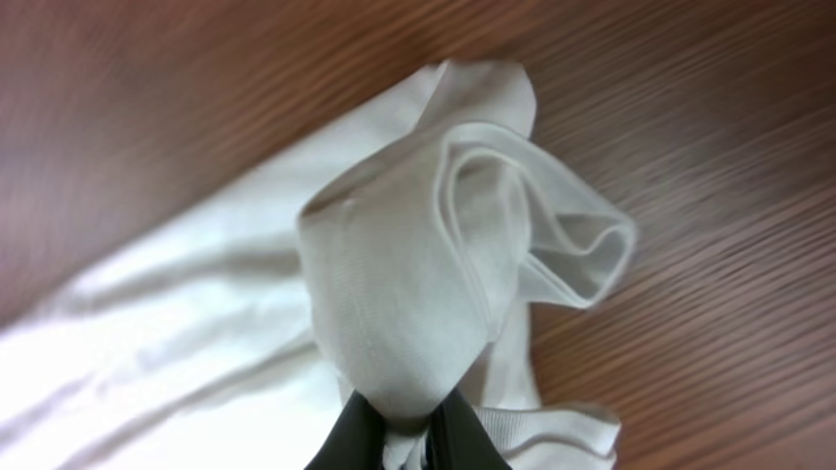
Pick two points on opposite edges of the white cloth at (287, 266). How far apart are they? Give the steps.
Actual span ≈ 21.1 cm
Endpoints: (97, 266), (623, 266)
Apparent span = 623 − 97 = 526 px
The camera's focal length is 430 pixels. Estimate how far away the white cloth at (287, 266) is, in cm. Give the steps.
Depth = focal length × actual span ÷ apparent span = 430 × 21.1 ÷ 526 = 17.2 cm
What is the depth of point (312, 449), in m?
0.206
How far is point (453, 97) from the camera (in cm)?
14.5
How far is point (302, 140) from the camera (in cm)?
14.9
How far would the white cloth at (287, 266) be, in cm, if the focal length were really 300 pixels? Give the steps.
Depth = focal length × actual span ÷ apparent span = 300 × 21.1 ÷ 526 = 12.0 cm
